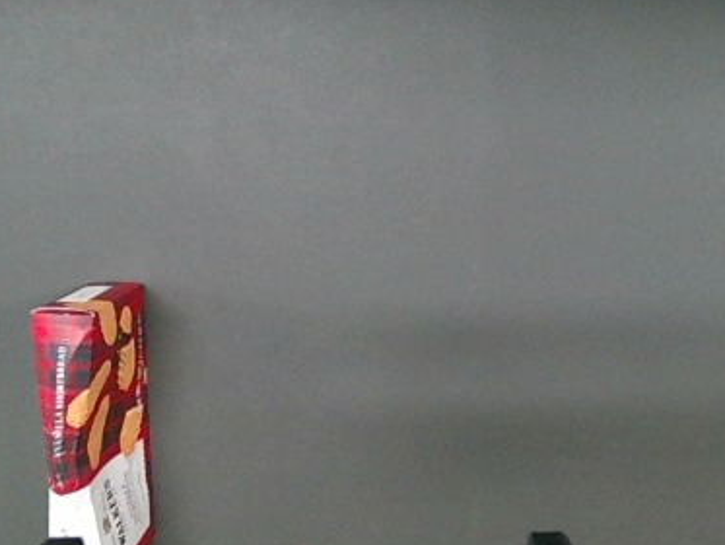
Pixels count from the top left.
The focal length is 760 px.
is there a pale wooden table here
No.
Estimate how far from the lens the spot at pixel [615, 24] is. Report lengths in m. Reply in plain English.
That's 0.524m.
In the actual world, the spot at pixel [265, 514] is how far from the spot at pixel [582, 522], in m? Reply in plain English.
approx 0.246m
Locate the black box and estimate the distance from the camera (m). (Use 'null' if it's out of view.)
null
